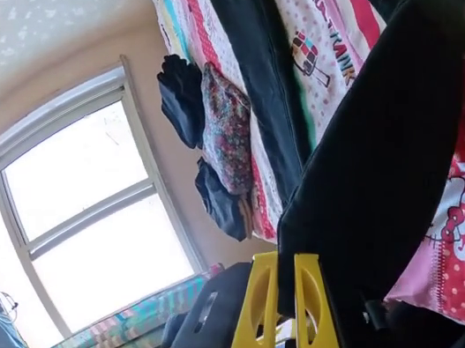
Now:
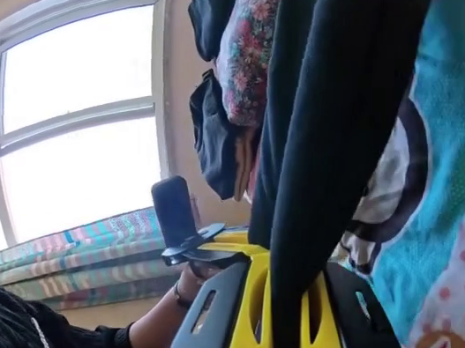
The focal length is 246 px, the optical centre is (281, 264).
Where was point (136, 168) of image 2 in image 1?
[157, 242]
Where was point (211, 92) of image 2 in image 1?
[209, 176]
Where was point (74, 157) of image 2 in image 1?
[102, 246]
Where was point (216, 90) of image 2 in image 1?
[213, 174]
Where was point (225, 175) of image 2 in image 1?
[238, 226]
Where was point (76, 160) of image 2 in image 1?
[105, 249]
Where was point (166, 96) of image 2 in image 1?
[162, 175]
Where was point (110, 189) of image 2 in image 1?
[141, 263]
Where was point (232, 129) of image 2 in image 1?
[233, 198]
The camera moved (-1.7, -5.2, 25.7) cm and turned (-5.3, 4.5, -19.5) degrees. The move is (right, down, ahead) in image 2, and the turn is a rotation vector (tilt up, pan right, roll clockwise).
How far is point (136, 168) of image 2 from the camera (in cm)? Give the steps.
Same point in image 1: (157, 242)
Lens distortion: too large to triangulate
Depth ≈ 117.7 cm
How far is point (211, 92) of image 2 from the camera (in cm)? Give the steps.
Same point in image 1: (209, 176)
Lens distortion: too large to triangulate
Depth ≈ 44.2 cm
